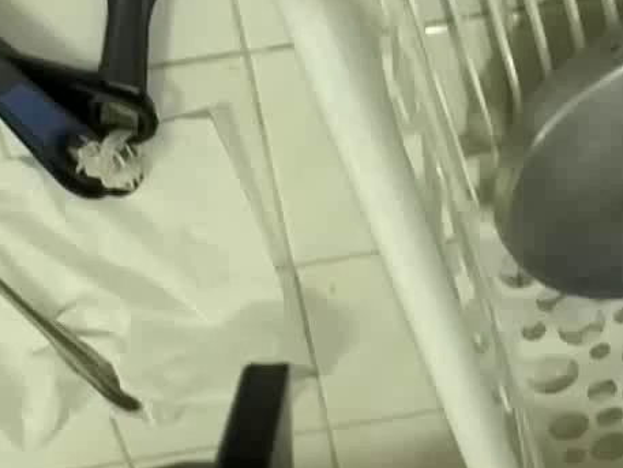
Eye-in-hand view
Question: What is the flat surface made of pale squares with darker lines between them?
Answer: A tiled countertop or floor

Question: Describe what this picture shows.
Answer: A pale tiled surface holds a white sheet with a black tool gripping something crumpled and a thin metallic utensil on it, beside a white rack with a rounded grey metal item.

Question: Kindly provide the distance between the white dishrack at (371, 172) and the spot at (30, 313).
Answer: Approximately 0.228 m.

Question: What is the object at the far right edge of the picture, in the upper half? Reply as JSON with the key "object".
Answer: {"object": "rounded grey metal item, possibly a pot or bowl"}

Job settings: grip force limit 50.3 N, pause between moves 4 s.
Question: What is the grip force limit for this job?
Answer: The grip force limit is 50.3 N.

